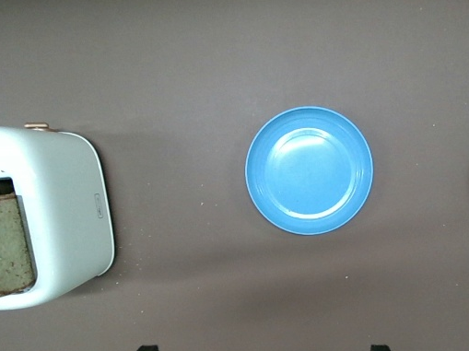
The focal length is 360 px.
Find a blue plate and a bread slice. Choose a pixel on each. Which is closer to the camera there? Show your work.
Blue plate: at (309, 168), depth ~ 57.0 cm
Bread slice: at (12, 271), depth ~ 40.0 cm
Compare the depths: 40.0 < 57.0
Answer: bread slice
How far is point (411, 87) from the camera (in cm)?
56.2
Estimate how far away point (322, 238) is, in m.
0.596
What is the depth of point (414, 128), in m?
0.571
